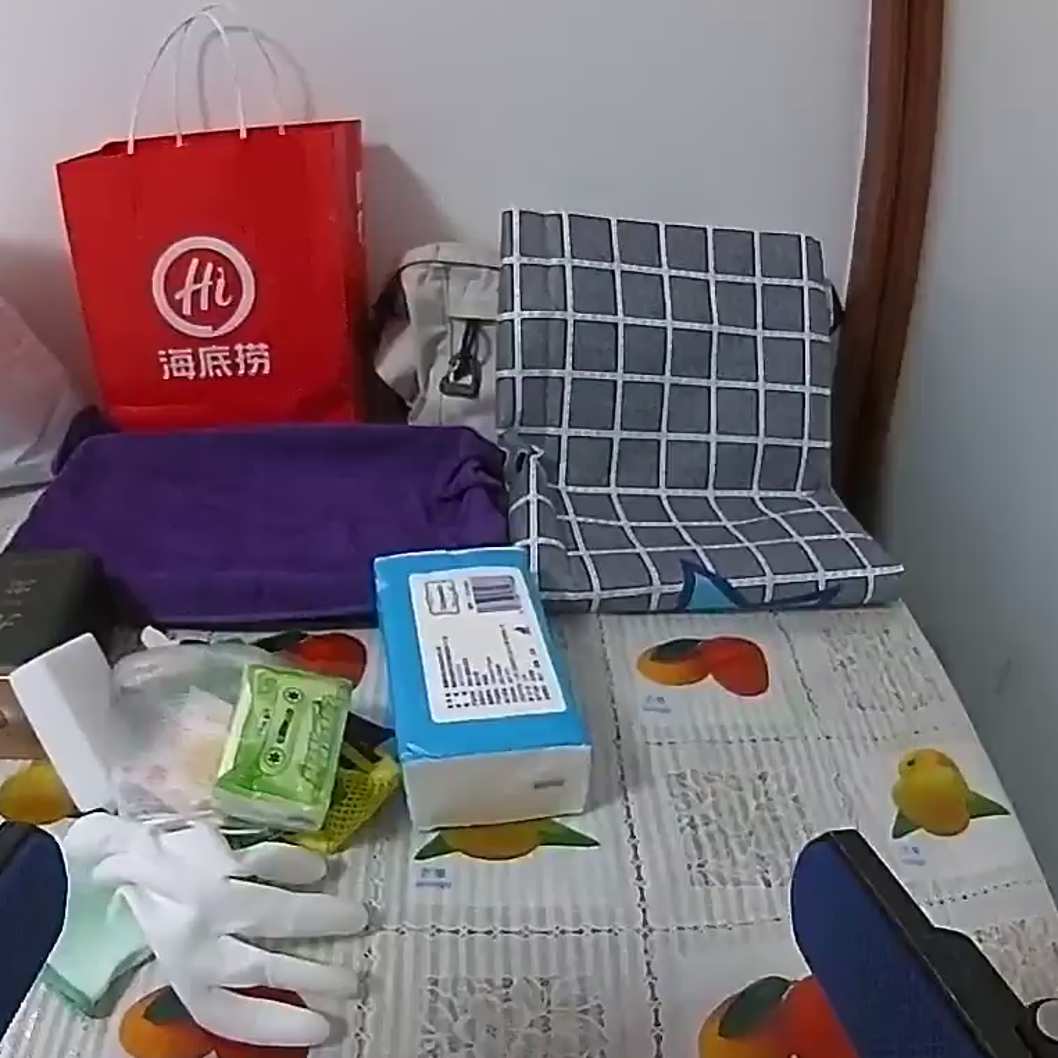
the blue tissue box width across: 0.086 meters
width (the green tissue pack): 0.053 meters
length of the green tissue pack: 0.076 meters
